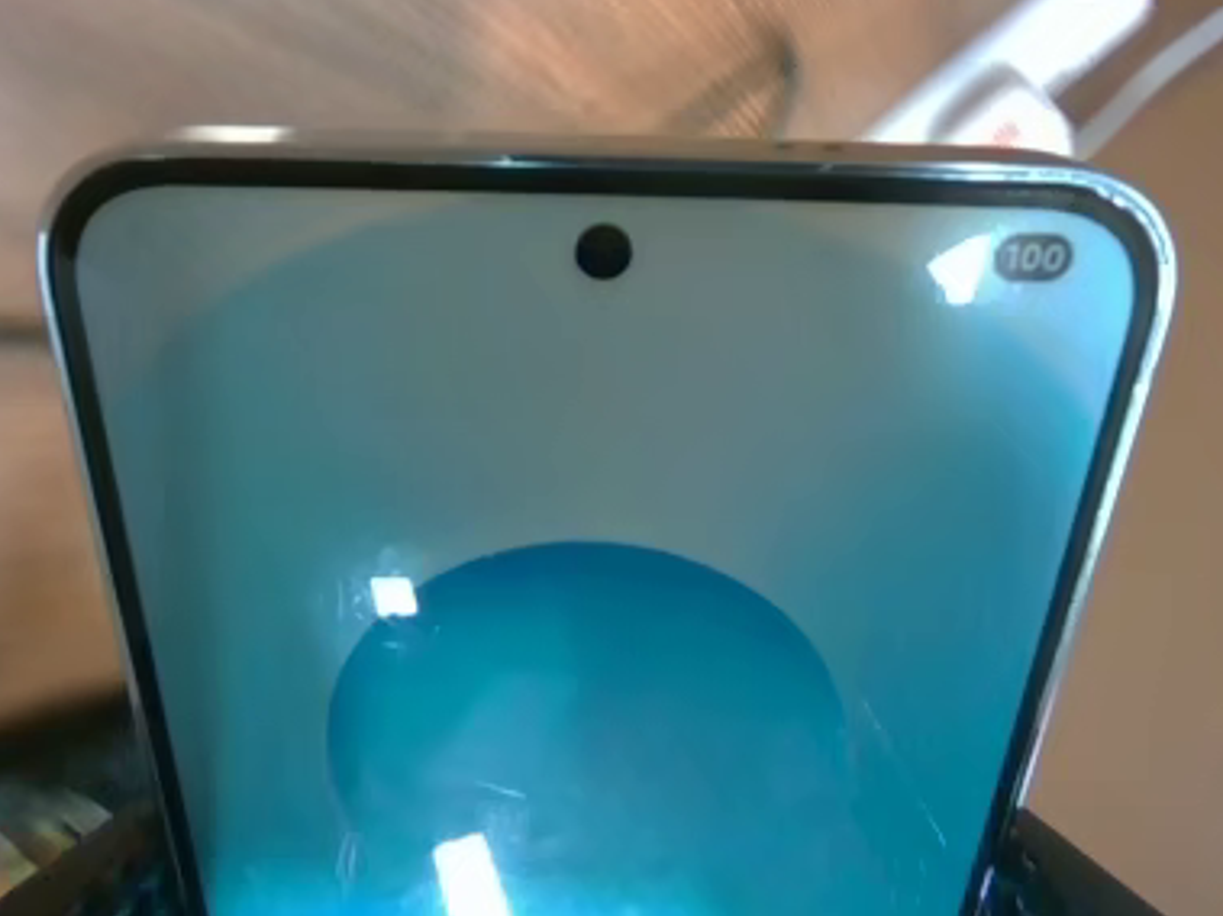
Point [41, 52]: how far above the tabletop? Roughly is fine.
It's 0 centimetres up.
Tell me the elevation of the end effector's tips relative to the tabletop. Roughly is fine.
The tips are 15 centimetres up.
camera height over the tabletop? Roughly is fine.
It's 14 centimetres up.
